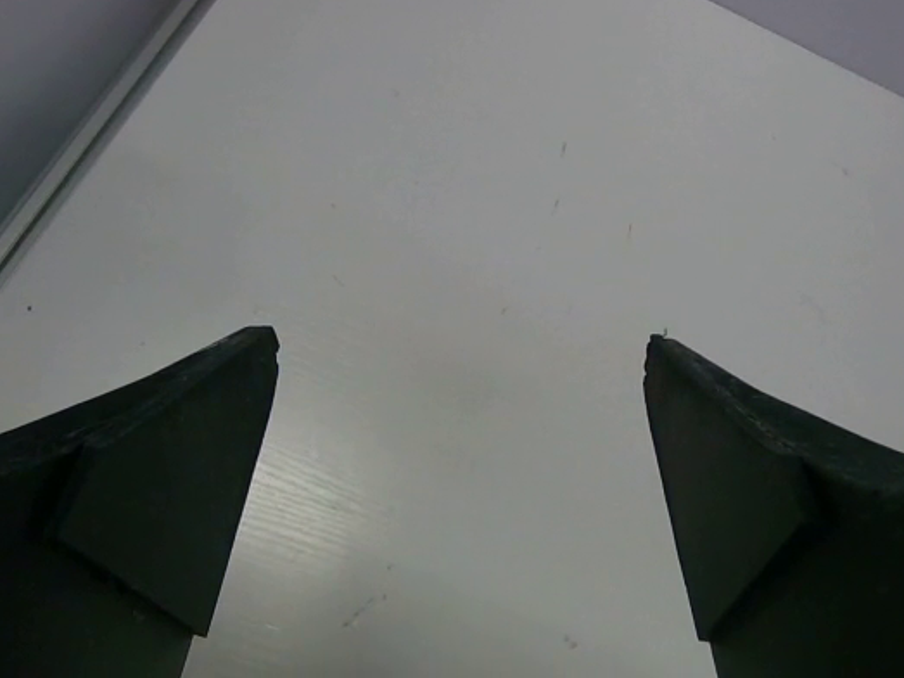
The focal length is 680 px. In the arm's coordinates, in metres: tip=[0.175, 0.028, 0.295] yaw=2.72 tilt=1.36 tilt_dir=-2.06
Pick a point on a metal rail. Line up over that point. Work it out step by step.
Metal rail: at (121, 109)
Going straight down, the gripper lands at: (325, 511)
Error right in the image ~ -0.167 m
Error up in the image ~ 0.254 m
Image right, in the arm's axes = (cos(yaw), sin(yaw)) = (cos(2.72), sin(2.72)) = (-0.912, 0.409)
Image up, in the arm's axes = (-sin(yaw), cos(yaw)) = (-0.409, -0.912)
Move = error right * image right + error up * image up = -0.167 * (-0.912, 0.409) + 0.254 * (-0.409, -0.912) = (0.048, -0.300) m
New position = tip + move = (0.175, 0.028) + (0.048, -0.300) = (0.223, -0.272) m
Length of the move = sqrt(0.048**2 + (-0.300)**2) = 0.304 m
Lined up to begin with (within 0.02 m)? 0.304 >= 0.02, so no
